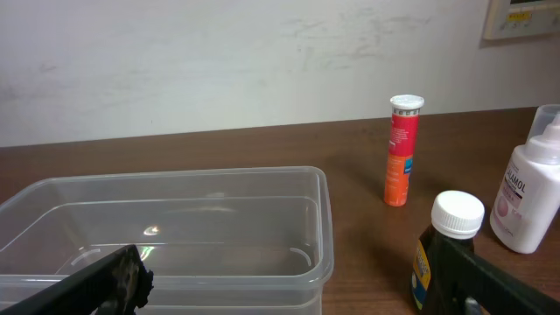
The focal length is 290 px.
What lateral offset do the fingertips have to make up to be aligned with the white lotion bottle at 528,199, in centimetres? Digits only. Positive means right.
+22.7
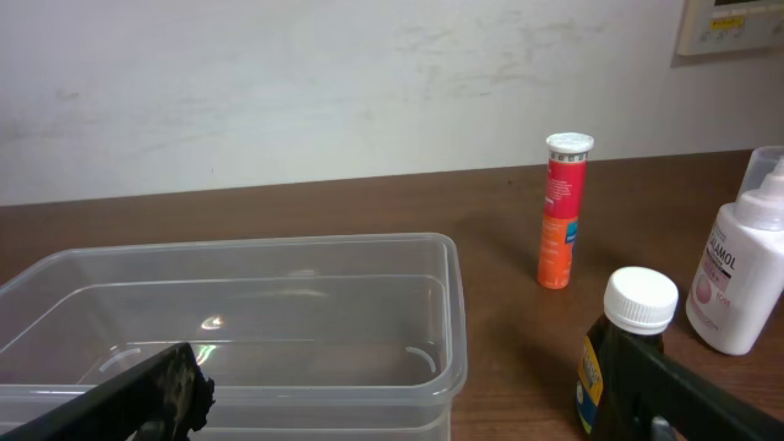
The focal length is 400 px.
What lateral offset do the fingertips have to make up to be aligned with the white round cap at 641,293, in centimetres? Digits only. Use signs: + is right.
+12.1
